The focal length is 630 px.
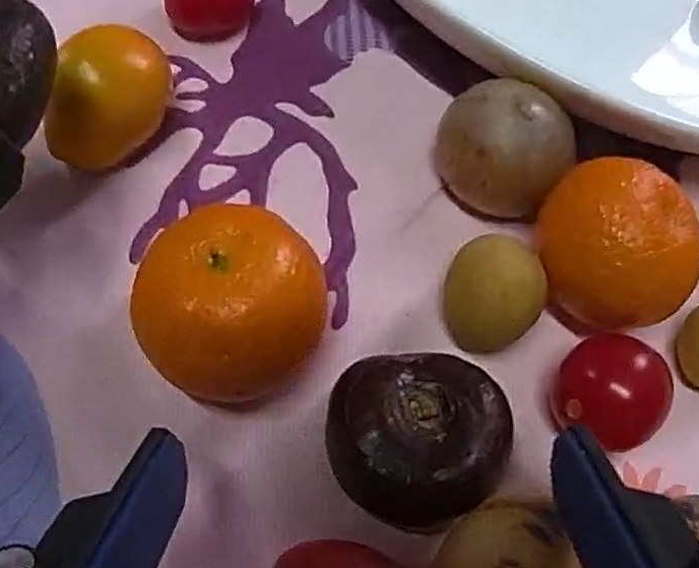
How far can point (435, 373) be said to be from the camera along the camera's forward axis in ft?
0.46

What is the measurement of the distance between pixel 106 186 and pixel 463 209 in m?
0.10

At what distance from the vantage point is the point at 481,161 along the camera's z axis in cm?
16.1

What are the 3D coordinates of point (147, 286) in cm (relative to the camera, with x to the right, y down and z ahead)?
(-4.4, 0.1, 13.1)

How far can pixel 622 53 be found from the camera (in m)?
0.21

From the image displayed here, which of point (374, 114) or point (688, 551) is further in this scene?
point (374, 114)

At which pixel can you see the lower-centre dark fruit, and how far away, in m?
(421,437), 0.130 m

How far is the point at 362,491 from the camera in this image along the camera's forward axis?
0.13m

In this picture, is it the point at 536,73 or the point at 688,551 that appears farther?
the point at 536,73

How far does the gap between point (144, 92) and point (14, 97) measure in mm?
56

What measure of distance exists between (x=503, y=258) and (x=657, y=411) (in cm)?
5.4

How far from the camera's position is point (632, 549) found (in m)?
0.07

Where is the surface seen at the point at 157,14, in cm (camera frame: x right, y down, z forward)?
(-6.9, -9.6, 20.2)

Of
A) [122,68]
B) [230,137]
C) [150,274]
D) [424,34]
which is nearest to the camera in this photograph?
[150,274]

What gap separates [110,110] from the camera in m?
0.15

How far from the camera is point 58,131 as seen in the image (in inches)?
6.20

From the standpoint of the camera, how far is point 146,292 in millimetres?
131

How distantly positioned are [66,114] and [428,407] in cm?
12.1
